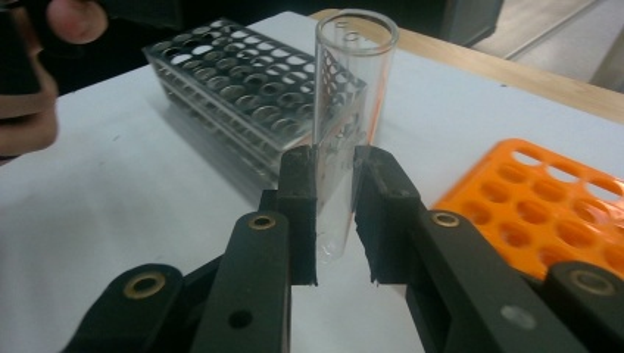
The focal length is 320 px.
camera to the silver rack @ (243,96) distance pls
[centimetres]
25.3
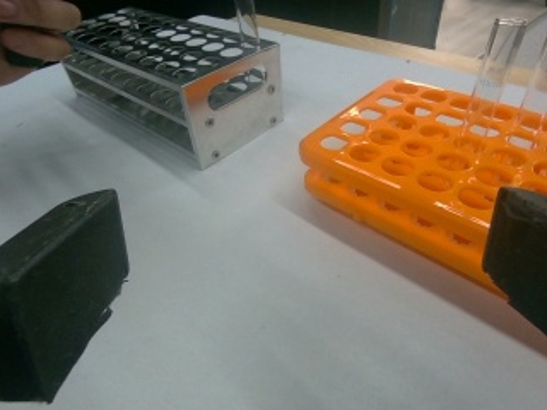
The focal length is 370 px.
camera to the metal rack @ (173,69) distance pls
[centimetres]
28.5
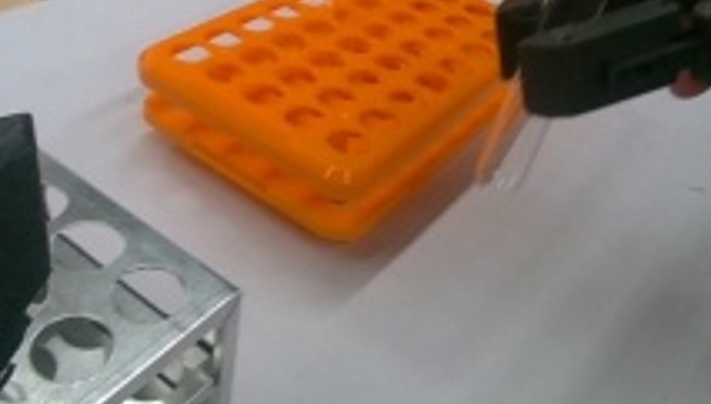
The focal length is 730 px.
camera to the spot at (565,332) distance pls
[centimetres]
29.5
